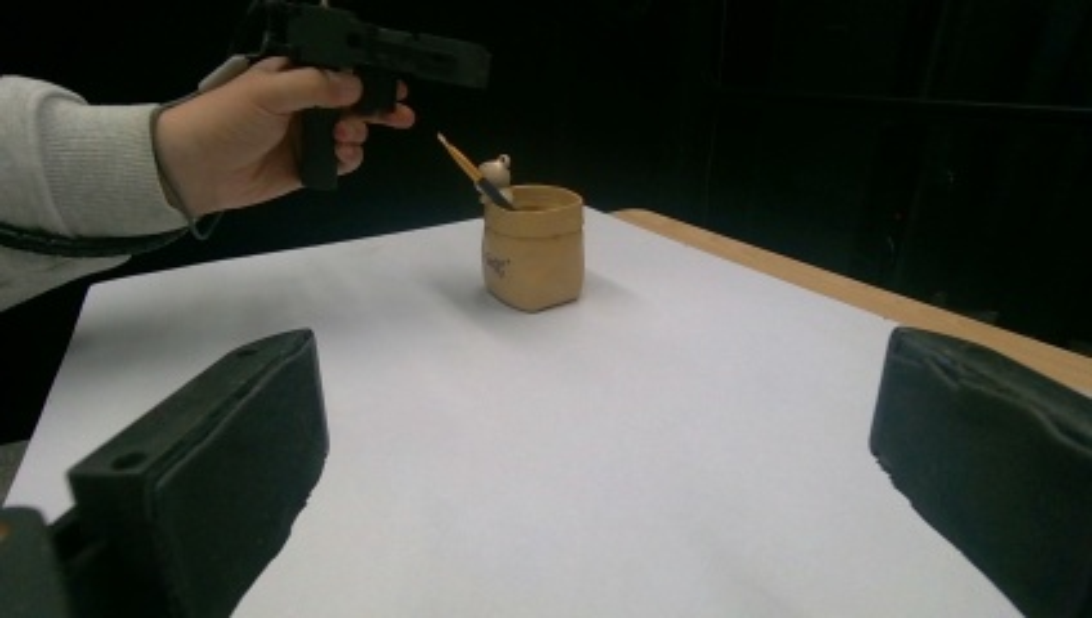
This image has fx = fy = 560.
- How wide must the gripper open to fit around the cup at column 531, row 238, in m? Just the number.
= 0.075
